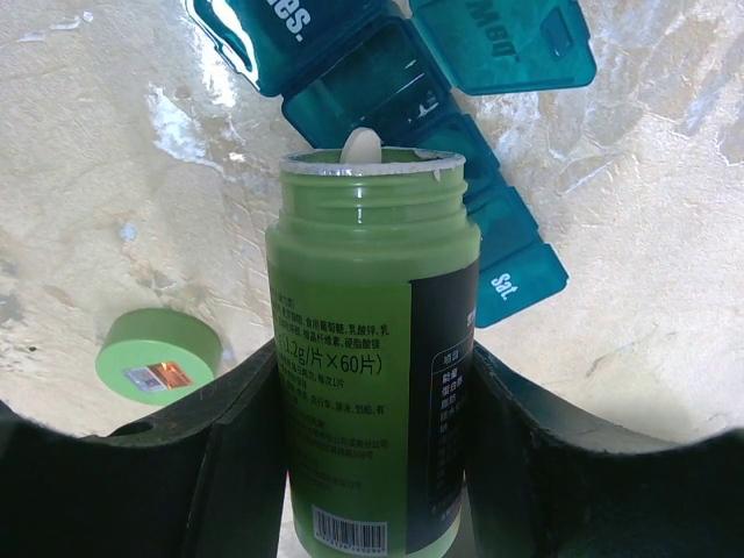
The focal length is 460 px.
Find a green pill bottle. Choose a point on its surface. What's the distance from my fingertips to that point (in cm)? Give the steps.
Where the fingertips would meet: pixel (376, 341), depth ≈ 14.9 cm
Green pill bottle: pixel (373, 238), depth ≈ 8.6 cm
Forward = object depth − fingertip depth = 8.6 − 14.9 = -6.3 cm
Right of the fingertips ≈ 0.0 cm
Down from the fingertips ≈ -2.7 cm
Total distance = √(forward² + right² + down²) = √((-6.3)² + 0.0² + (-2.7)²) = 6.9 cm
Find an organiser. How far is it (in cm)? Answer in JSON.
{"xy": [350, 64], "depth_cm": 11.6}
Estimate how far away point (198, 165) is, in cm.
15.1
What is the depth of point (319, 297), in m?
0.088
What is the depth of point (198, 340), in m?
0.196
